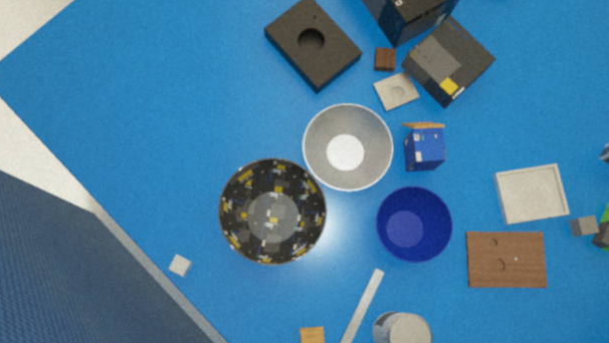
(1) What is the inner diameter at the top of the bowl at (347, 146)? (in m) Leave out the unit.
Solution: 0.148
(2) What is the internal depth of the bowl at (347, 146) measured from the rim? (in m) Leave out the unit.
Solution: 0.035
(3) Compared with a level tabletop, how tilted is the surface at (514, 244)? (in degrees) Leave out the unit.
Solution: 0
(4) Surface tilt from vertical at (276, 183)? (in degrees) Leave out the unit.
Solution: 43
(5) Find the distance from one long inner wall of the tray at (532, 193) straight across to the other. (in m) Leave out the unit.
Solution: 0.080
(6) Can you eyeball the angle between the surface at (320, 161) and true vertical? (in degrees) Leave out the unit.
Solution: 54
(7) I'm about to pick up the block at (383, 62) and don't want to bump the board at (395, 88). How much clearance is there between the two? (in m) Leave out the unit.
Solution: 0.009
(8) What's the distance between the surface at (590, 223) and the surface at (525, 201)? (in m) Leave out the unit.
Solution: 0.105
